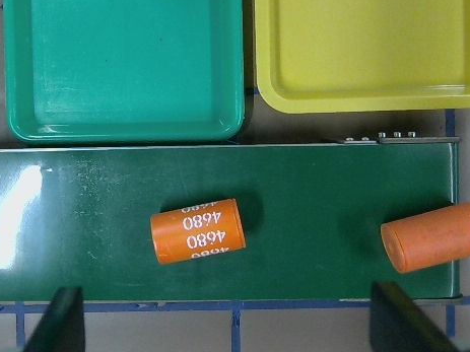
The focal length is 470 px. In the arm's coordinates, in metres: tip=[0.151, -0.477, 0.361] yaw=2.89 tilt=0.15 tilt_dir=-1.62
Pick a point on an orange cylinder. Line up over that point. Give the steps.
Orange cylinder: pixel (203, 230)
Going straight down, the gripper lands at: (212, 194)
Gap right in the image ≈ -0.009 m
Gap up in the image ≈ -0.030 m
Image right, in the arm's axes = (cos(yaw), sin(yaw)) = (cos(2.89), sin(2.89)) = (-0.969, 0.249)
Image up, in the arm's axes = (-sin(yaw), cos(yaw)) = (-0.249, -0.969)
Move = gap right × image right + gap up × image up = -0.009 × (-0.969, 0.249) + (-0.030) × (-0.249, -0.969) = (0.016, 0.027) m
New position = tip + move = (0.151, -0.477) + (0.016, 0.027) = (0.167, -0.450) m
Length of the move = √(0.016² + 0.027²) = 0.031 m
Already lined up (within 0.02 m)? 0.031 ≥ 0.02, so no
